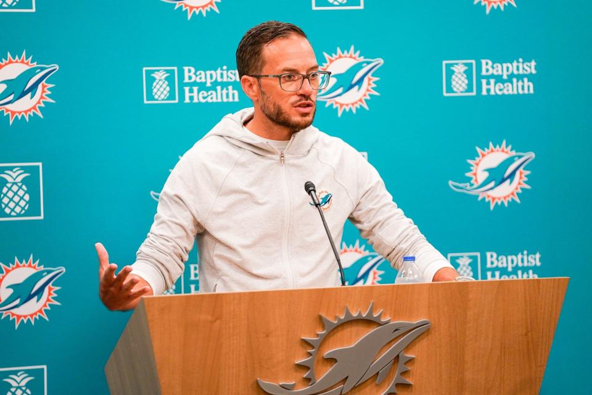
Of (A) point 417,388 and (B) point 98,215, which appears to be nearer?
(A) point 417,388

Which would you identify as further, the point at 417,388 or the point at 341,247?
the point at 341,247

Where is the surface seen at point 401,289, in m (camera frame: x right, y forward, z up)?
(0.25, 3.17, -0.22)

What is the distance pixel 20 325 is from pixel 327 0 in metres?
1.95

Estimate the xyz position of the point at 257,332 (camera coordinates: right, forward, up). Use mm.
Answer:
(-86, 3033, -301)

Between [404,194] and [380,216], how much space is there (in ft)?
3.00

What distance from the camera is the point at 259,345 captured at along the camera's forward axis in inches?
120

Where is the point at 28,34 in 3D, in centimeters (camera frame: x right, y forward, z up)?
(-111, 561, 67)

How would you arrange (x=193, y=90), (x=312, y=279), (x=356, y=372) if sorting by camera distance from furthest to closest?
(x=193, y=90) → (x=312, y=279) → (x=356, y=372)

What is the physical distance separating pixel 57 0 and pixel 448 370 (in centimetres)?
301

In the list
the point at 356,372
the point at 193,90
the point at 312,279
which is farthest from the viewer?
the point at 193,90

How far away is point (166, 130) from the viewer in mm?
5785

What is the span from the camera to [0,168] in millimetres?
5586

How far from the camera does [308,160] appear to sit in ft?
16.8

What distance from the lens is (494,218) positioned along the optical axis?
629cm

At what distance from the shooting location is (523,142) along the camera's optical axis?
249 inches

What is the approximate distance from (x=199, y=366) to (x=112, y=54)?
9.60ft

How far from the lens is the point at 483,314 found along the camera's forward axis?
326 centimetres

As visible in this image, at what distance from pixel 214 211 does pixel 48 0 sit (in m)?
1.37

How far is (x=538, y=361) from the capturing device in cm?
337

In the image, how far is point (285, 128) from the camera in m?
5.13

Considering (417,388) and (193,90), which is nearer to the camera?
(417,388)

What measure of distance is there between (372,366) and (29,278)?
9.01 ft
